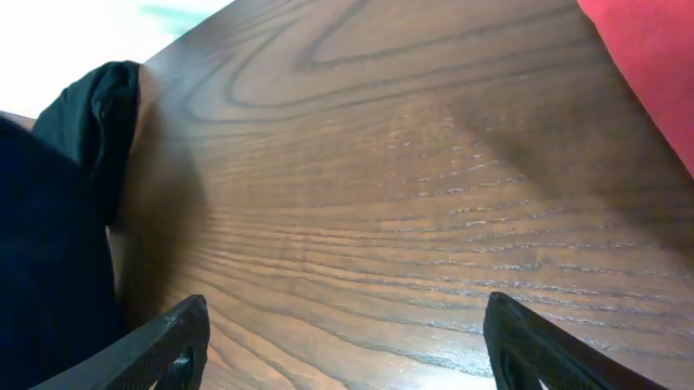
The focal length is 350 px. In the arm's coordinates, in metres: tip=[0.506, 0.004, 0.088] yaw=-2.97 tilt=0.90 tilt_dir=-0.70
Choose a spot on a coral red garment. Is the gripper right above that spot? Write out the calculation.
Coral red garment: pixel (644, 26)
Spot straight below the gripper: (473, 301)
Gap right in the image ≈ 0.079 m
Gap up in the image ≈ 0.103 m
Image right, in the arm's axes = (cos(yaw), sin(yaw)) = (cos(-2.97), sin(-2.97)) = (-0.985, -0.171)
Image up, in the arm's axes = (-sin(yaw), cos(yaw)) = (0.171, -0.985)
Move = gap right × image right + gap up × image up = 0.079 × (-0.985, -0.171) + 0.103 × (0.171, -0.985) = (-0.060, -0.115) m
Goal = tip + move = (0.506, 0.004) + (-0.060, -0.115) = (0.446, -0.111) m
Distance to move = √((-0.060)² + (-0.115)²) = 0.130 m
Lined up (within 0.02 m)? 0.130 ≥ 0.02, so no
